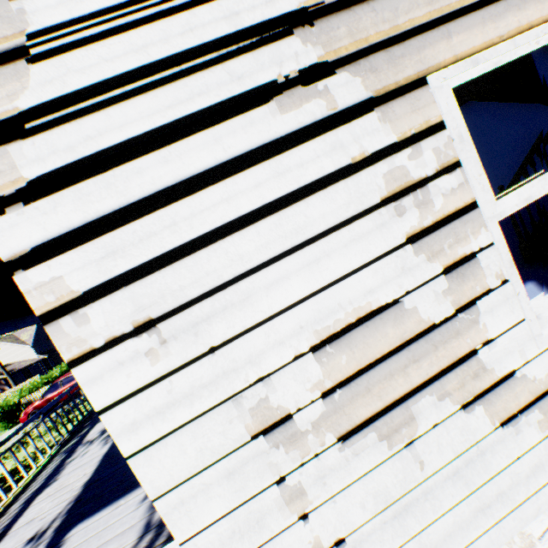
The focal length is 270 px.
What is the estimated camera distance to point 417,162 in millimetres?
1389

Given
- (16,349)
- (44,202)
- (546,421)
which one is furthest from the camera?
(16,349)

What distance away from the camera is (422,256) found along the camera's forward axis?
4.62 feet

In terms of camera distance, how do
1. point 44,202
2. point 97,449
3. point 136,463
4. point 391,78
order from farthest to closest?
point 97,449 → point 391,78 → point 136,463 → point 44,202

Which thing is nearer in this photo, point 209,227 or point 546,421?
point 209,227

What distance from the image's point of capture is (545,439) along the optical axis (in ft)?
5.17

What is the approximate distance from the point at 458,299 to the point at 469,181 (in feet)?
2.03

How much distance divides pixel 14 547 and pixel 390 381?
5.92 meters

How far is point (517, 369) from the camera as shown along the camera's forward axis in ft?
5.02

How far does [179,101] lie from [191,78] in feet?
0.38

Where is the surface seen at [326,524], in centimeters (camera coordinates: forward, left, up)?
(135, -26, -123)

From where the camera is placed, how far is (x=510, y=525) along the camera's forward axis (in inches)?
61.0

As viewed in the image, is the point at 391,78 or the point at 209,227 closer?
the point at 209,227

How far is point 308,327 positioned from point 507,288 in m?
1.15

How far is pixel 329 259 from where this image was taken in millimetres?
1318

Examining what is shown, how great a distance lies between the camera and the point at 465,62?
141 cm

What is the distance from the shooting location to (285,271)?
4.20 feet

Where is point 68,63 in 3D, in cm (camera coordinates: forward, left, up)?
(110, 83, 85)

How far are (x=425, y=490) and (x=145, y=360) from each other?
1.58 m

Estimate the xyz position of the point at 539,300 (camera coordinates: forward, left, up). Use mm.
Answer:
(1862, -1807, -183)

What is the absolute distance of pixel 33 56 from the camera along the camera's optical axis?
1079 mm

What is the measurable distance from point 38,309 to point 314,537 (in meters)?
1.64

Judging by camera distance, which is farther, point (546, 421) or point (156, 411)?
point (546, 421)
